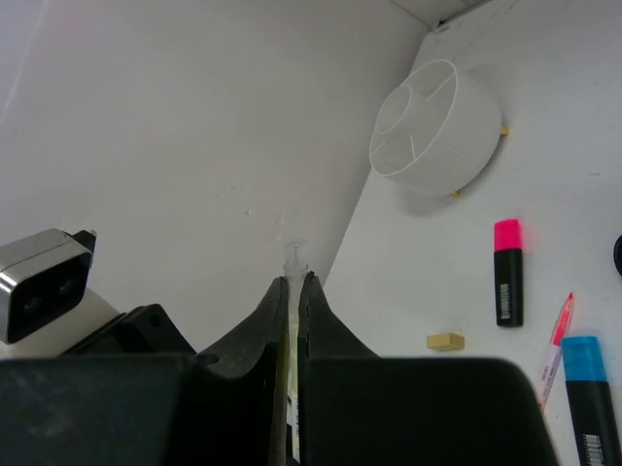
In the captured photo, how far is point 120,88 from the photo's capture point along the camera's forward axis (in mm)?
580

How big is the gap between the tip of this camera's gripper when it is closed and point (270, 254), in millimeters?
546

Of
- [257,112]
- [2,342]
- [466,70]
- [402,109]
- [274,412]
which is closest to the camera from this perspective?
[274,412]

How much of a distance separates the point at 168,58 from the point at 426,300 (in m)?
0.524

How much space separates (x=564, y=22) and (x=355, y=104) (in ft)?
1.134

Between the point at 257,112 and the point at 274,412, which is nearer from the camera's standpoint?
the point at 274,412

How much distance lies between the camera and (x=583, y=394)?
0.269 metres

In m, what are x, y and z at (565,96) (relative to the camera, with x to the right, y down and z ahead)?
(0.257, -0.142, 0.386)

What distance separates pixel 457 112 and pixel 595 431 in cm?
29.6

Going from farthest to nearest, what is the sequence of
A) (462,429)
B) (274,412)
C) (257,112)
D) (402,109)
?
(257,112) → (402,109) → (274,412) → (462,429)

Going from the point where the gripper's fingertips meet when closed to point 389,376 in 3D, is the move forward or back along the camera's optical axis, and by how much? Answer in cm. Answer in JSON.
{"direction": "back", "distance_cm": 11.7}

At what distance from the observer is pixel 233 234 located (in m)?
0.665

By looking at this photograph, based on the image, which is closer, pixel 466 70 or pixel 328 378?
pixel 328 378

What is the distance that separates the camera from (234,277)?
0.675 metres

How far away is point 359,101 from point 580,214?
1.517 feet

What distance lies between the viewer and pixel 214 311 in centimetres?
67.2

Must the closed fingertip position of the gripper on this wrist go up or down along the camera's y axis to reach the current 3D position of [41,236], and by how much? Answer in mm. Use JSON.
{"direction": "up", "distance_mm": 19}

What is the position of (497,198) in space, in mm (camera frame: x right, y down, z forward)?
(202, -41, 418)

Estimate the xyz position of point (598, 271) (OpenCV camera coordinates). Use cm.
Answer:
(22.7, 2.8, 30.1)

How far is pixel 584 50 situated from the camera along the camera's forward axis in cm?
38.5

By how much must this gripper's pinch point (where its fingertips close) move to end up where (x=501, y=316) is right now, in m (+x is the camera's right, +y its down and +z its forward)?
(0.179, 0.055, 0.201)

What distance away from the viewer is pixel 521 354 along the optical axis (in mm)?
333

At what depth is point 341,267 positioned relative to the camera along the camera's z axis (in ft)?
2.187

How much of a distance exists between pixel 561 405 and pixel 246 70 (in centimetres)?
61.1

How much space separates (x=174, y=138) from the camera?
0.614 m

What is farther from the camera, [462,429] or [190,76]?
[190,76]

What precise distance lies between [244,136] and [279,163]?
0.246 ft
